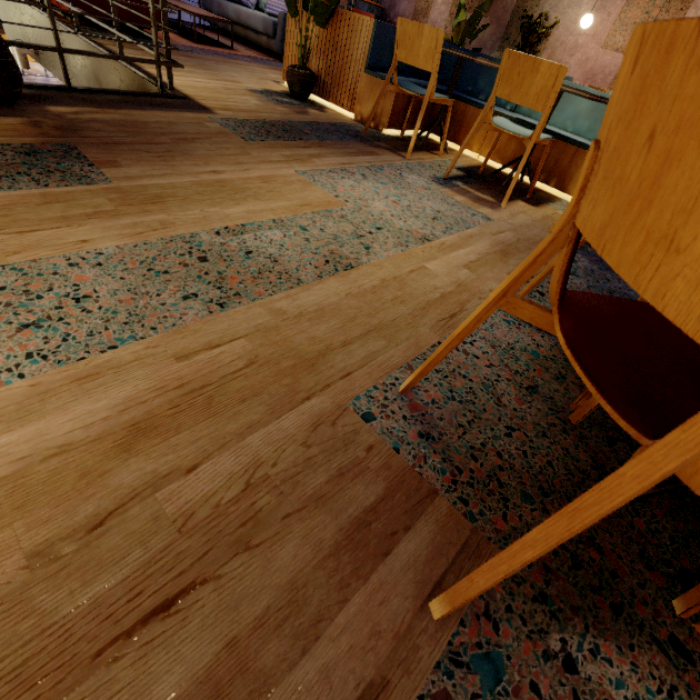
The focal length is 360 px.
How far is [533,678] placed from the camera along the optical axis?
64 centimetres

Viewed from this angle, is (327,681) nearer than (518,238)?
Yes

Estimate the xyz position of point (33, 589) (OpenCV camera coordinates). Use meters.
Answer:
(-0.51, 0.39, 0.57)

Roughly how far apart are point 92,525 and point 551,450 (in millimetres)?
1137

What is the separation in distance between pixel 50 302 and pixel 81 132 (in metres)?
1.49

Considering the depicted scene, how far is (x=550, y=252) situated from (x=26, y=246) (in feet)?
5.01

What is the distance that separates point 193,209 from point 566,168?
3350 millimetres

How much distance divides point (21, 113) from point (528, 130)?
3.23 meters

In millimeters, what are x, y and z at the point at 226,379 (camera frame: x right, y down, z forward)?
(-335, 80, 961)

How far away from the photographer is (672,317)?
43 centimetres

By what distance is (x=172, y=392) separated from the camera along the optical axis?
89cm

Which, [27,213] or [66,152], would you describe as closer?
[27,213]

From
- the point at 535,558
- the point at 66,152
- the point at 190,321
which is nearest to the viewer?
the point at 535,558

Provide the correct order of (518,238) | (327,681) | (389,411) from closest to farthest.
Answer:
(327,681), (389,411), (518,238)

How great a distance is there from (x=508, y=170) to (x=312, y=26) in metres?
2.54

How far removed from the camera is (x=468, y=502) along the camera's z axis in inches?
33.9

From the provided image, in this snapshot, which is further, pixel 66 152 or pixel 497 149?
pixel 497 149

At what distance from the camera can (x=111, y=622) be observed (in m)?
0.57

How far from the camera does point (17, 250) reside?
114cm

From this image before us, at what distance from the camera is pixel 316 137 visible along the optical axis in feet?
9.60

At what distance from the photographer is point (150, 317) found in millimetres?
1061

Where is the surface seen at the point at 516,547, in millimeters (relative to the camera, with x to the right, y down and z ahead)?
(255, 303, 545)

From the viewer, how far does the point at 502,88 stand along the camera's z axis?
2500 mm
